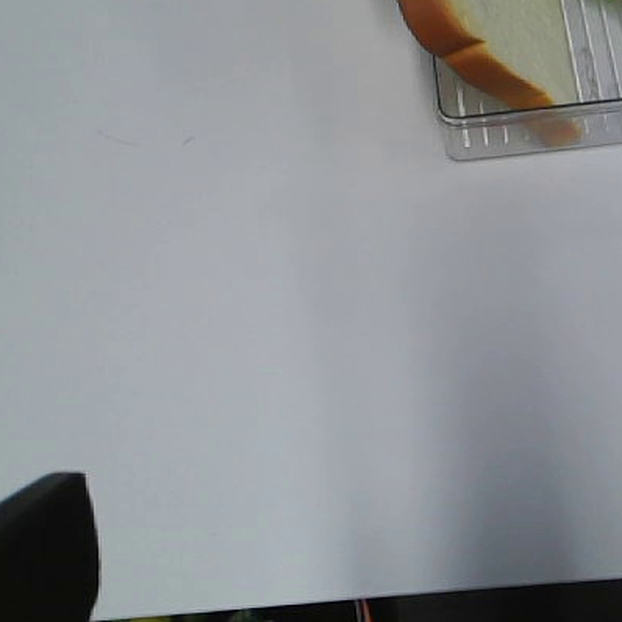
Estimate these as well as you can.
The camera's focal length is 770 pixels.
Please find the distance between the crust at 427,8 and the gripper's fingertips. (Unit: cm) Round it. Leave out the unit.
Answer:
26
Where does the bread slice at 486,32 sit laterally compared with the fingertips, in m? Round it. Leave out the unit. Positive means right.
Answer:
+0.04
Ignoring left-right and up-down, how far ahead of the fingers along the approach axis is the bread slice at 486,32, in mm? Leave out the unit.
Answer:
267
